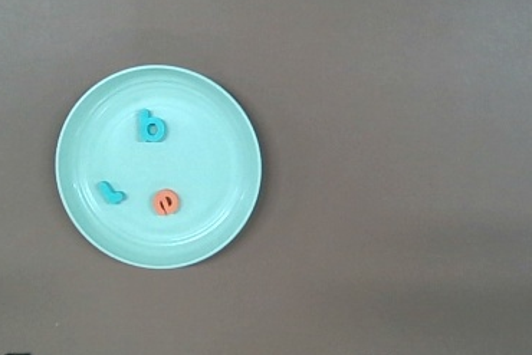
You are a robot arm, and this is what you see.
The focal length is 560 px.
Find the true width of the blue plate at pixel 154,128. (in cm) Just the number.
Answer:
19.8
What's the depth of the blue plate at pixel 154,128 in this frame? (in cm) Just the number.
Answer:
54.7
